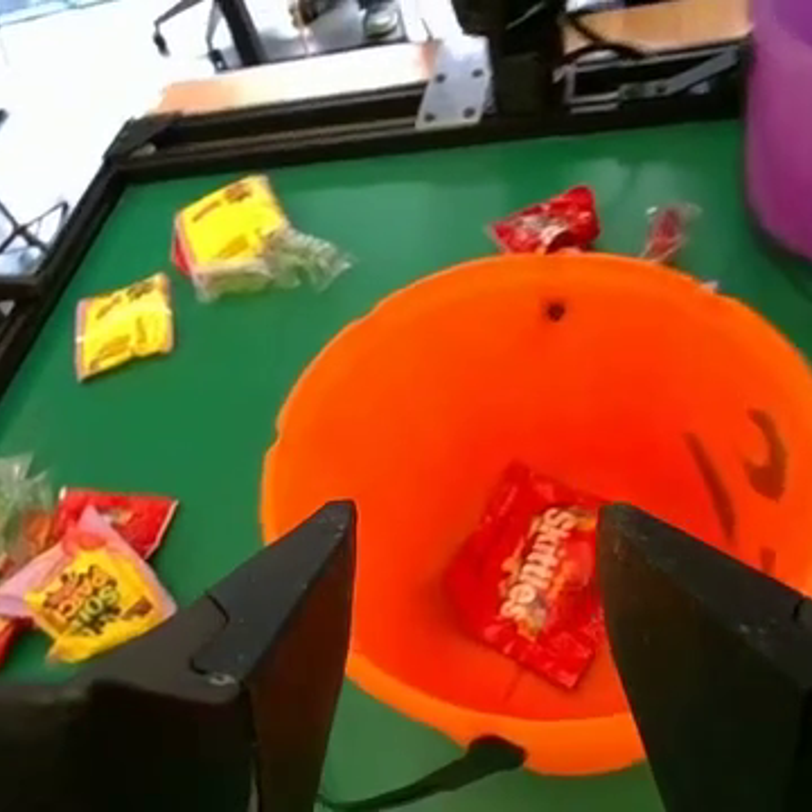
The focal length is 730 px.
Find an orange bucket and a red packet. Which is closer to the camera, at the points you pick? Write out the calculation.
Orange bucket: pixel (332, 386), depth ~ 27.9 cm
Red packet: pixel (533, 574), depth ~ 33.0 cm
Comparison: 27.9 < 33.0
Closer to the camera: orange bucket
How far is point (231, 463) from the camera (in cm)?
43.3
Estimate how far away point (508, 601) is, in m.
0.327
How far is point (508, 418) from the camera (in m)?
0.338
